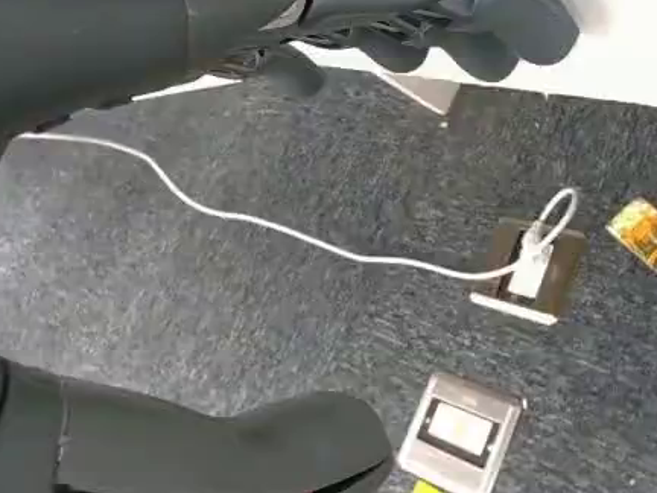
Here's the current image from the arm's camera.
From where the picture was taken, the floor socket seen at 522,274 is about 30in away.
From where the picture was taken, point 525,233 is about 30in away.
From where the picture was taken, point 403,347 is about 31in away.
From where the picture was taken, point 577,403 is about 26in away.
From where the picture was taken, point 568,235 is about 29in away.
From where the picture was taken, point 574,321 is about 27in away.
